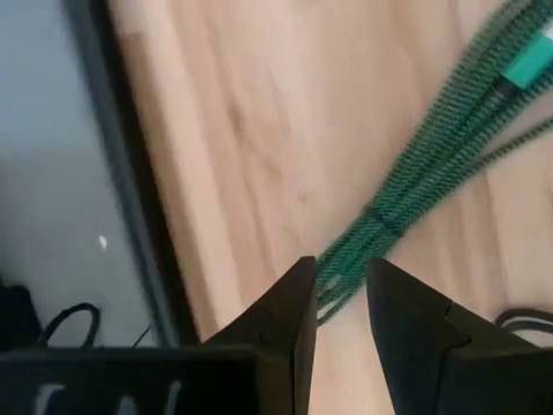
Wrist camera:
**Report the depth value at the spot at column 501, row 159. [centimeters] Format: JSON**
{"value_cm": 13.5}

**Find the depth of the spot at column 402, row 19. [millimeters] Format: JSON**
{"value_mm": 144}

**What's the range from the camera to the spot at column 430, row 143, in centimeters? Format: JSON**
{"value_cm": 14.3}

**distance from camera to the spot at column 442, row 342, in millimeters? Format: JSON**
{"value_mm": 58}

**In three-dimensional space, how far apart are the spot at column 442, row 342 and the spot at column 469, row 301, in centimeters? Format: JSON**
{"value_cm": 10.9}

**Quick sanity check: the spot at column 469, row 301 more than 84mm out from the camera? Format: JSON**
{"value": true}

